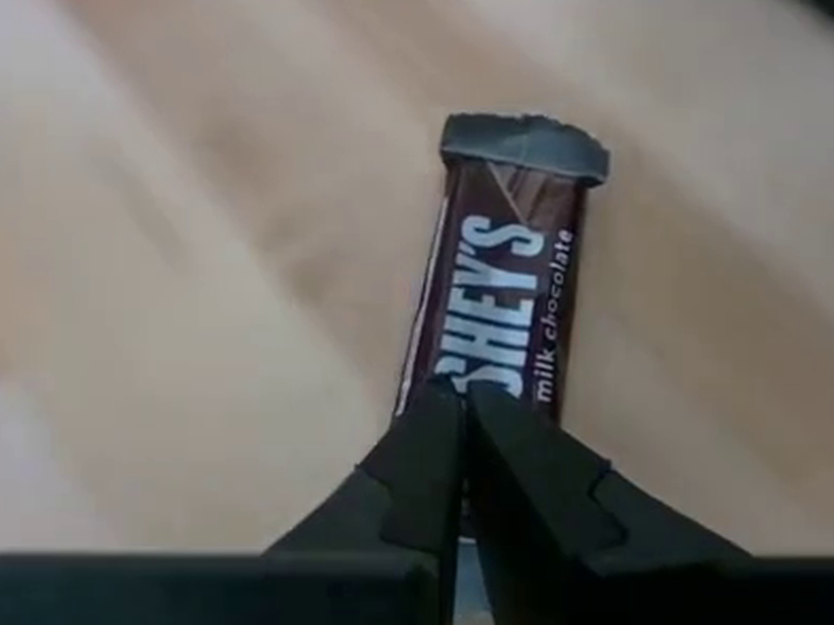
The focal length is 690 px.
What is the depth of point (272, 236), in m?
0.127
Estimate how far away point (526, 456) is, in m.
0.078
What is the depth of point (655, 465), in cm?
11.5
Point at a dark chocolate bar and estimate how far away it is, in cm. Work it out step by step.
Pixel: (494, 295)
Opposite edges: (431, 259), (575, 282)
Span in pixels = √((575 − 431)² + (282 − 259)²) = 146 px
True span ≈ 2.6 cm
Depth = focal length × true span / span in pixels = 690 × 2.6 / 146 = 12.3 cm
